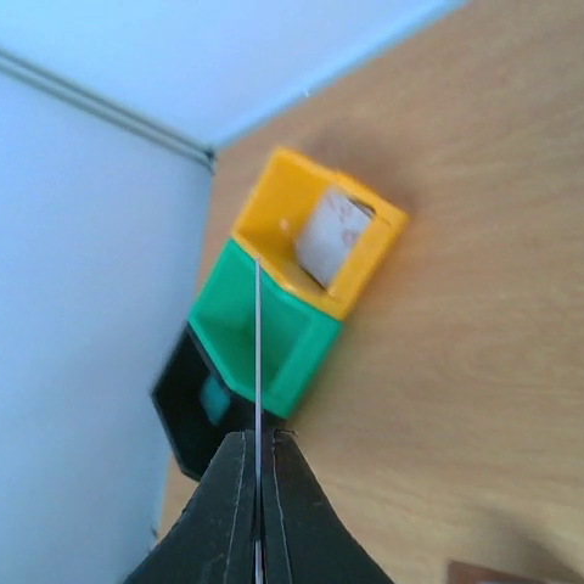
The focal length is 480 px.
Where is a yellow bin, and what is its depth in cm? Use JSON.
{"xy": [287, 194], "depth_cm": 56.4}
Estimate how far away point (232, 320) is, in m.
0.621
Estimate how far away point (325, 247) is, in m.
0.522
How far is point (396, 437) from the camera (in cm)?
42.2
